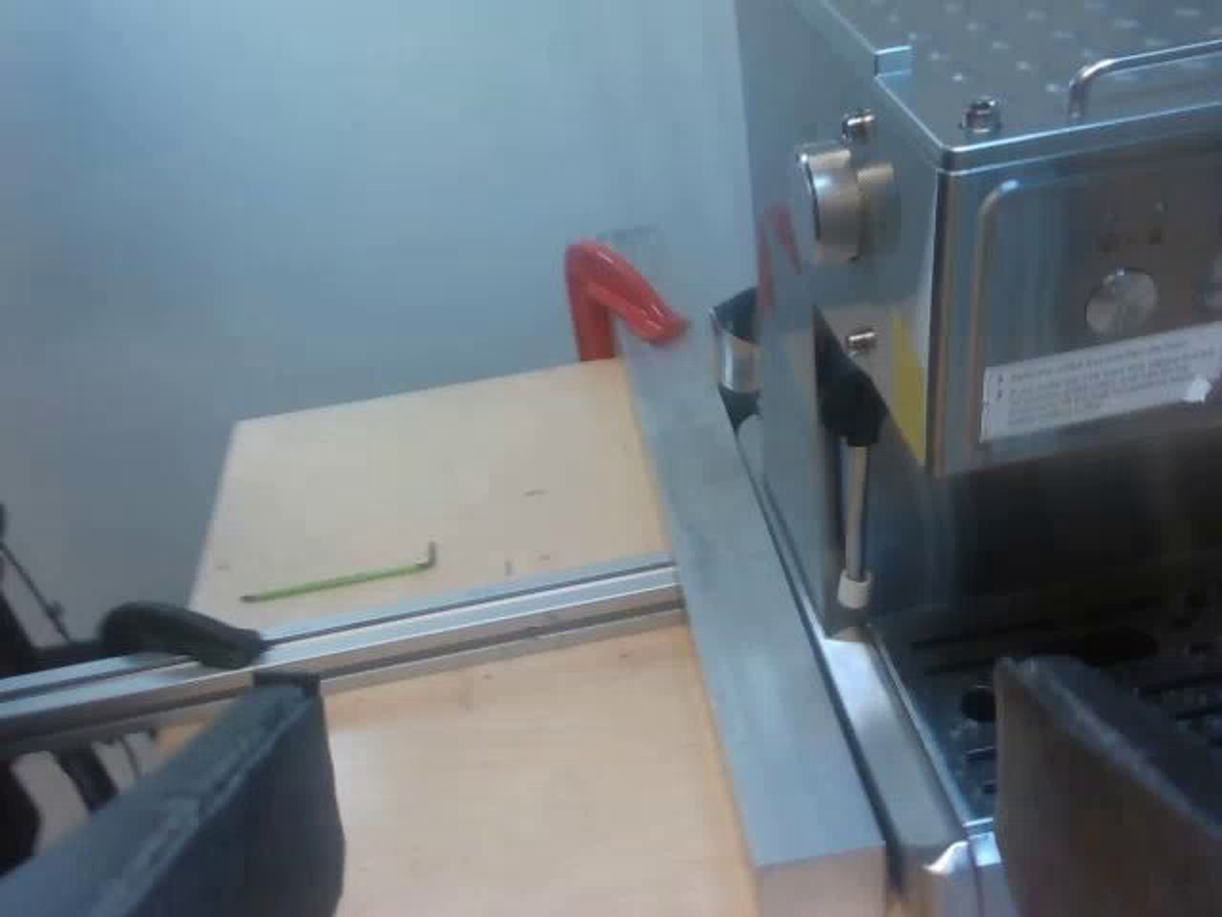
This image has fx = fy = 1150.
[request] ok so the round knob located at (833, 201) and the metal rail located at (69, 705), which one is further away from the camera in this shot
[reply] the metal rail
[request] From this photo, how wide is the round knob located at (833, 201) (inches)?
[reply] 0.7 inches
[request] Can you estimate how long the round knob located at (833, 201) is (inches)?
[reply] 1.4 inches
